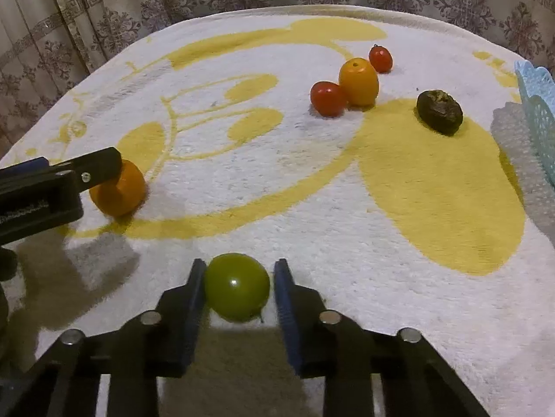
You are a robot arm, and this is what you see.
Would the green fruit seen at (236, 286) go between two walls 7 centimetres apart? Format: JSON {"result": true}
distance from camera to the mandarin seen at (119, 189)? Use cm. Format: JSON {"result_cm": 15.9}
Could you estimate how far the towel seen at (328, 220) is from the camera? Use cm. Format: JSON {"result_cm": 14.0}
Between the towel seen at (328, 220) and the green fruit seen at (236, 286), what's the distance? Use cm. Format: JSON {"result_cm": 6.5}
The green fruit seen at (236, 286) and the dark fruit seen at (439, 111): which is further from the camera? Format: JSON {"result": "dark fruit"}
